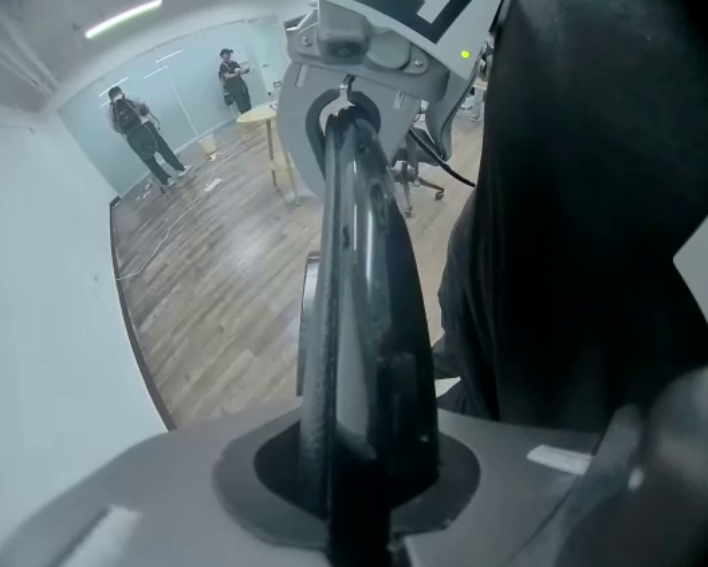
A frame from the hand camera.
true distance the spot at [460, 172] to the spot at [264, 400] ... 2.36 metres
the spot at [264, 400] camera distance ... 0.84 metres
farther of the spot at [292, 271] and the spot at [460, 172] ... The spot at [460, 172]
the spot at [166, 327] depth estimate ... 1.04 metres
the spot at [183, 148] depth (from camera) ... 2.94 metres
